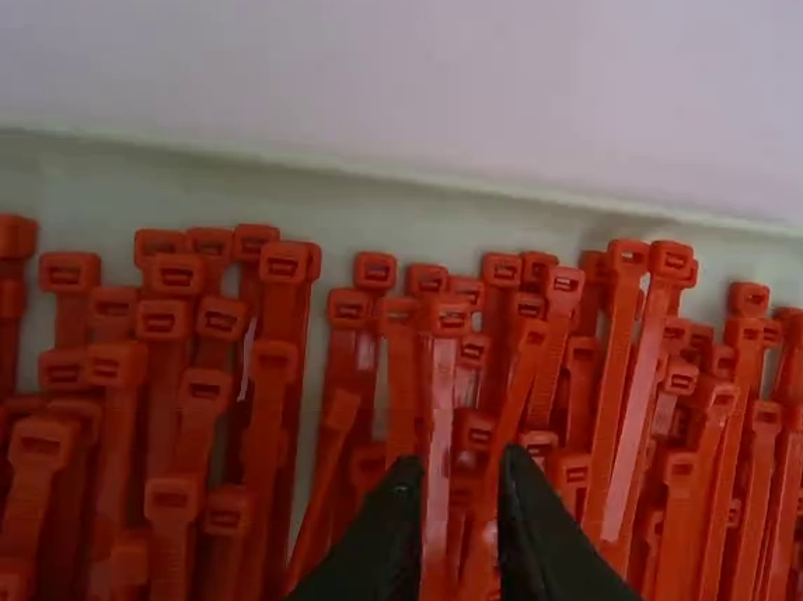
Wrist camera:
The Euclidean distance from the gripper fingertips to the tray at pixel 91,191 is 9.3 cm.
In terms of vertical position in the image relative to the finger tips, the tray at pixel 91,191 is further up.
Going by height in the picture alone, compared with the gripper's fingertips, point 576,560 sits lower.
